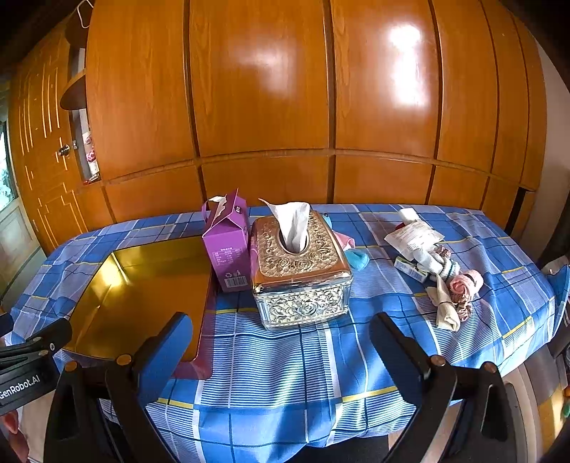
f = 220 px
How far does the camera sit from the gold tray @ (139, 286) in centimeters? Answer in JSON.
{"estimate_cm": 37.6}
Width across the purple carton @ (226, 240), please. Measure in centimeters. Answer in JSON.
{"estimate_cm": 6.4}
Measure the purple carton @ (226, 240) for me, longest side. Measure in centimeters. Answer in JSON.
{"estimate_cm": 15.1}
